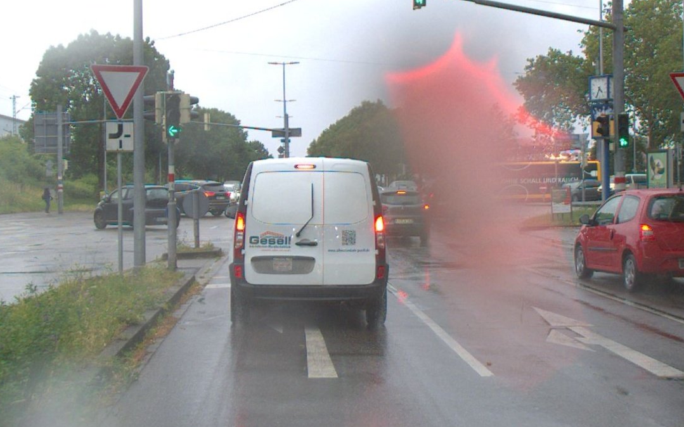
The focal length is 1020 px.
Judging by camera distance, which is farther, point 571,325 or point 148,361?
point 571,325

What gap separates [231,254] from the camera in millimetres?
10700

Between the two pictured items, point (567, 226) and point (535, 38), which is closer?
point (535, 38)

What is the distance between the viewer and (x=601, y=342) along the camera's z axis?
10192mm

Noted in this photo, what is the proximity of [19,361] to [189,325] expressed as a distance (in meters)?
4.70

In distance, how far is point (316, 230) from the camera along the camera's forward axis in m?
10.6

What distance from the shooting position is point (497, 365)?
8813 mm

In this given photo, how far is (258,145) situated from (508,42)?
526 inches

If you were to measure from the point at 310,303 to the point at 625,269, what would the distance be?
6.75 m

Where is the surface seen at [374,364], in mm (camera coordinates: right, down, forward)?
(331, 1488, 10642)

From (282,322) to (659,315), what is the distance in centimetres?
462

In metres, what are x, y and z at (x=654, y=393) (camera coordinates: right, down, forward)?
(2.31, 1.27, 7.70)

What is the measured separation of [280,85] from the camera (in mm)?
10511

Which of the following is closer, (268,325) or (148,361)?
(148,361)

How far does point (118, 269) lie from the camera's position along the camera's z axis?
1409 centimetres

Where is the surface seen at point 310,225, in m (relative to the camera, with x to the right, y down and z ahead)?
(-0.33, 0.12, 10.58)

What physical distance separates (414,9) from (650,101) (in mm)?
5426

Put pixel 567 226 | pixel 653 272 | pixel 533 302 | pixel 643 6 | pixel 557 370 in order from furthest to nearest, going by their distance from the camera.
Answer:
pixel 567 226, pixel 643 6, pixel 653 272, pixel 533 302, pixel 557 370

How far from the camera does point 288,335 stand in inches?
415

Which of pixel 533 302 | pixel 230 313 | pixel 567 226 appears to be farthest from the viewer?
pixel 567 226

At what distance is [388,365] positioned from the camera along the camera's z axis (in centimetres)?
1063

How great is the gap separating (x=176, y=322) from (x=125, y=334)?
2196mm

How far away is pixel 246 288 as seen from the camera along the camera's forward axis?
1057 cm
